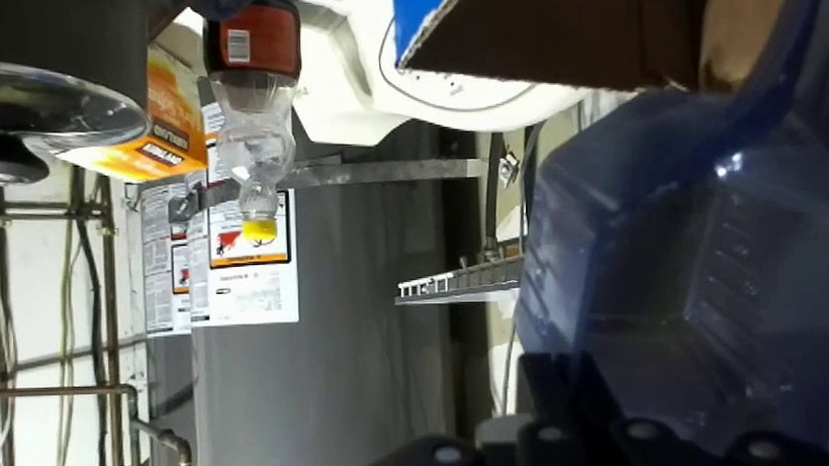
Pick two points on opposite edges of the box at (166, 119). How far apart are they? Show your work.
Actual span ≈ 15.2 cm
Edge pixels: (119, 178), (196, 84)
Apparent span = √((196 - 119)² + (178 - 84)²) = 122 px
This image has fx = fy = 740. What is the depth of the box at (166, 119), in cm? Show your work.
Distance = focal length × actual span / apparent span = 740 × 15.2 / 122 = 92.2 cm
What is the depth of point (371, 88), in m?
0.849
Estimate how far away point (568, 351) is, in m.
0.155
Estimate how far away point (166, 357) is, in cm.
168.7
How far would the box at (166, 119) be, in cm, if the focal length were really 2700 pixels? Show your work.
Distance = focal length × actual span / apparent span = 2700 × 15.2 / 122 = 336.4 cm
